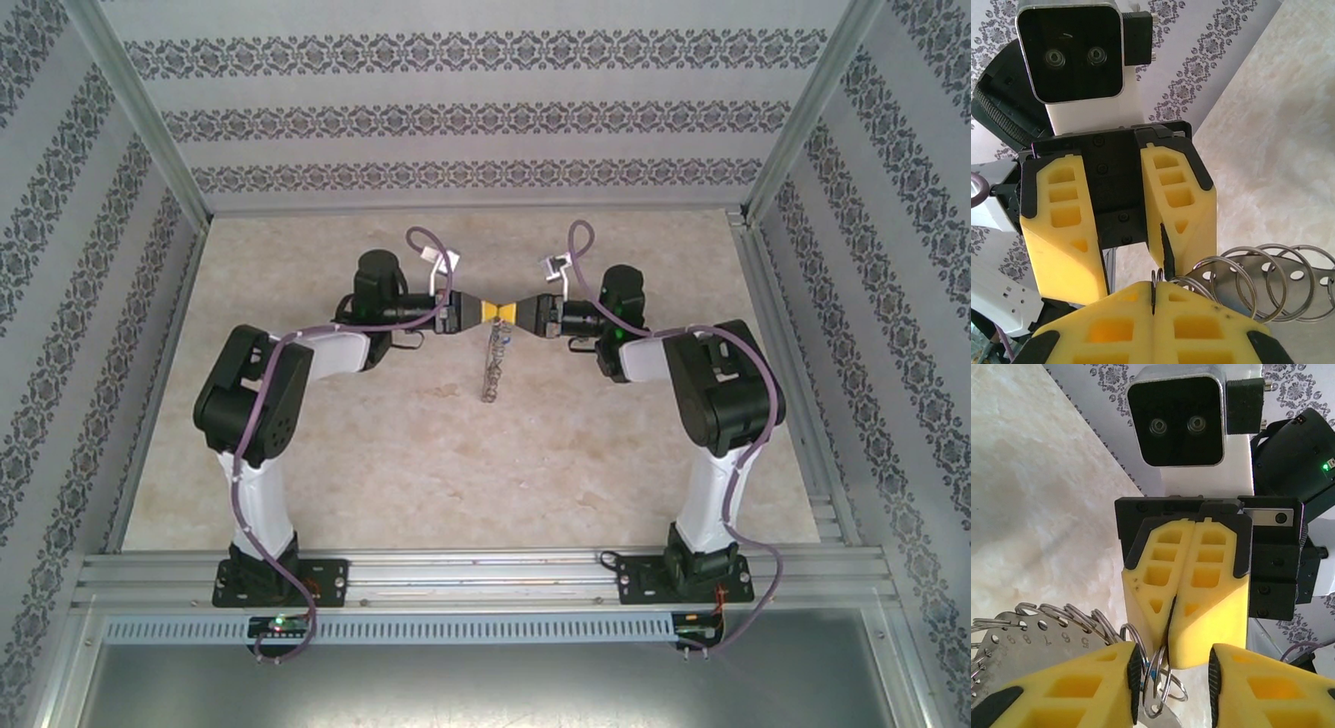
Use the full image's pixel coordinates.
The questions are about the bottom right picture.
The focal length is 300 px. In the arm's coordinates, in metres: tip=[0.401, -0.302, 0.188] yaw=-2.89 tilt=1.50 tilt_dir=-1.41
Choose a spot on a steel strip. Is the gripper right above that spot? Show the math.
Steel strip: pixel (1009, 646)
Going straight down, the gripper lands at: (1167, 661)
Offset right in the image ≈ -0.026 m
Offset up in the image ≈ 0.019 m
Image right, in the arm's axes = (cos(yaw), sin(yaw)) = (cos(-2.89), sin(-2.89)) = (-0.969, -0.249)
Image up, in the arm's axes = (-sin(yaw), cos(yaw)) = (0.249, -0.969)
Move = offset right · image right + offset up · image up = -0.026 · (-0.969, -0.249) + 0.019 · (0.249, -0.969) = (0.030, -0.012) m
Goal = tip + move = (0.401, -0.302) + (0.030, -0.012) = (0.431, -0.314) m
Distance to move = √(0.030² + (-0.012)²) = 0.032 m
Lined up (within 0.02 m)? 0.032 ≥ 0.02, so no
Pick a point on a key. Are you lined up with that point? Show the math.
Key: pixel (1155, 710)
Going straight down, the gripper lands at: (1167, 661)
Offset right in the image ≈ 0.014 m, ignoring height (the point only appears left of the landing spot because of the viewpoint)
Offset up in the image ≈ -0.005 m
Image right, in the arm's axes = (cos(yaw), sin(yaw)) = (cos(-2.89), sin(-2.89)) = (-0.969, -0.249)
Image up, in the arm's axes = (-sin(yaw), cos(yaw)) = (0.249, -0.969)
Move = offset right · image right + offset up · image up = 0.014 · (-0.969, -0.249) + (-0.005) · (0.249, -0.969) = (-0.015, 0.001) m
Goal = tip + move = (0.401, -0.302) + (-0.015, 0.001) = (0.386, -0.301) m
Distance to move = √((-0.015)² + 0.001²) = 0.015 m
Lined up (within 0.02 m)? 0.015 < 0.02, so yes
